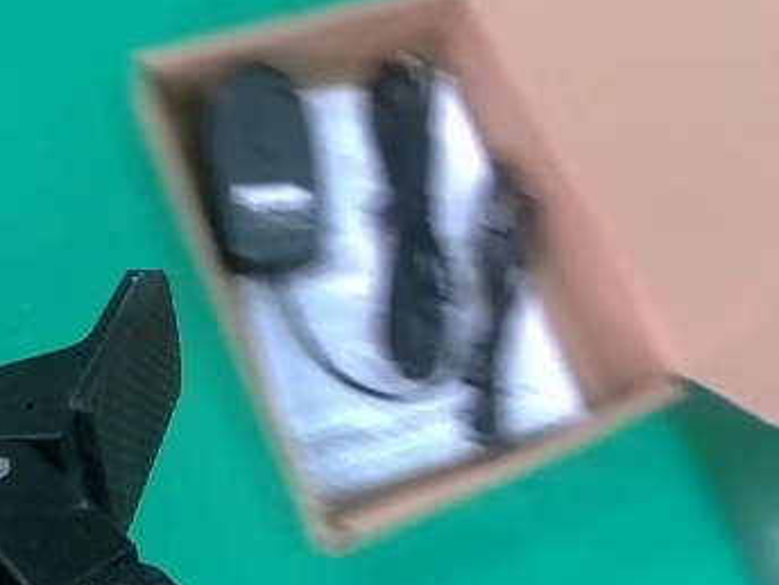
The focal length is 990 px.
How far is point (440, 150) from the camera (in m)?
0.55
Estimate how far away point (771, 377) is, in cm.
48.7
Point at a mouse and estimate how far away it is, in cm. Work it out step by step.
Location: (263, 166)
Opposite edges: (239, 65), (277, 273)
Size in the image = √((277 − 239)² + (273 − 65)²) = 211 px
Physical size ≈ 10.6 cm
Distance from the camera = focal length × physical size ÷ size in the image = 990 × 10.6 ÷ 211 = 49.7 cm
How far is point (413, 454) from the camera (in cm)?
47.6
